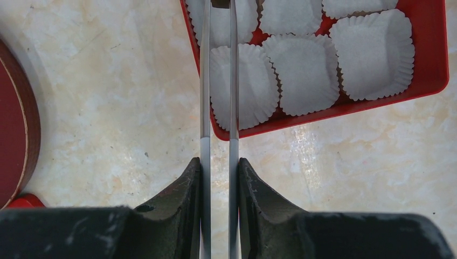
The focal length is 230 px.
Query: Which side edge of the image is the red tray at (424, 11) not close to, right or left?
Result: left
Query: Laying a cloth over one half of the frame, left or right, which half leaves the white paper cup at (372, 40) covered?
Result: right
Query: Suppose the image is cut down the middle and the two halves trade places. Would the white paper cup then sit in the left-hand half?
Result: yes
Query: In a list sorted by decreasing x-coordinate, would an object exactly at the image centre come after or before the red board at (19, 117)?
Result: before
